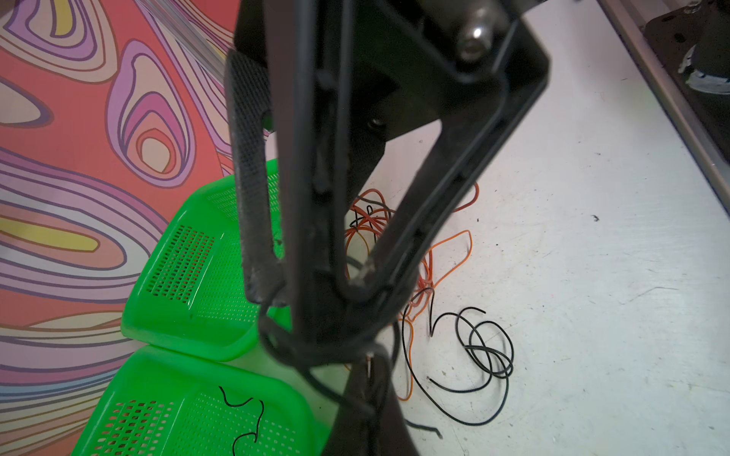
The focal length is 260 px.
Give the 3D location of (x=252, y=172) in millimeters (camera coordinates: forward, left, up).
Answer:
(87, 39, 17)

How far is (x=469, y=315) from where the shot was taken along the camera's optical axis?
0.838 ft

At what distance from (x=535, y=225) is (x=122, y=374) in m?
0.550

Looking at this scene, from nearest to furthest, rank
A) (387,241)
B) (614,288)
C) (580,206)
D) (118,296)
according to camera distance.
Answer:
(387,241) < (614,288) < (580,206) < (118,296)

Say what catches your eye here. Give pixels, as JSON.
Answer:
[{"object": "black cable", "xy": [486, 348]}, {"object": "orange cables", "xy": [454, 252]}]

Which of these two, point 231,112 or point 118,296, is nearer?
point 231,112

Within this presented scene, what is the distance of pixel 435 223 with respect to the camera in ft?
0.206

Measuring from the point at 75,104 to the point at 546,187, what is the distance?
2.357 feet

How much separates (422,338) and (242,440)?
257 mm

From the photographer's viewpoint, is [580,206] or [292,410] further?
[580,206]

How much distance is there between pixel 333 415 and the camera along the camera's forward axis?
0.276m

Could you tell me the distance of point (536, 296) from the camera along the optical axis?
0.771 ft

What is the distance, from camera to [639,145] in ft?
0.820

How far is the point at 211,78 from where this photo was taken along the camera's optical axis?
2.080 ft

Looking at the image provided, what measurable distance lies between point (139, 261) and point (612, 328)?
2.202 ft

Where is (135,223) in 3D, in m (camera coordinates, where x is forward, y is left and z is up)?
(0.475, 0.432, 0.001)

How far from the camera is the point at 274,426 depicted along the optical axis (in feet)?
0.985

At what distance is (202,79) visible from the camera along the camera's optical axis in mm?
616
